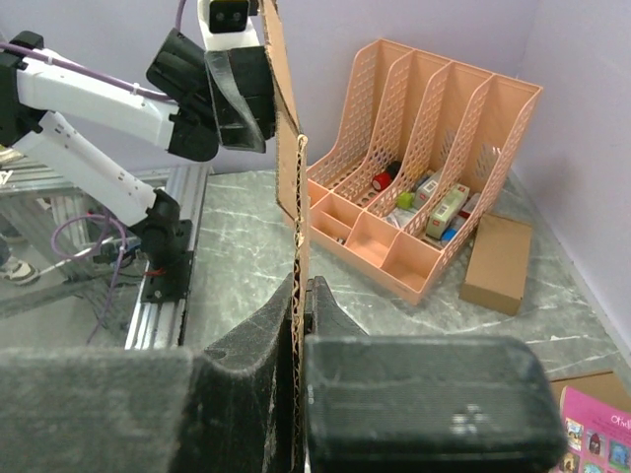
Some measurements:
Depth order question: does the spot at (26, 398) come after the spot at (187, 21) going away from the camera? True or false? Answer: False.
What's the z-distance of the spot at (604, 74) from the camera (cm)? Roughly is fine. Answer: 62
Which object, the spot at (88, 17) or the spot at (105, 77), has more distance to the camera? Answer: spot at (88, 17)
How far is the spot at (88, 162) from where the picture was taken (cm)? Roughly is fine. Answer: 56
the depth at the spot at (591, 115) (cm)? Roughly is fine. Answer: 66
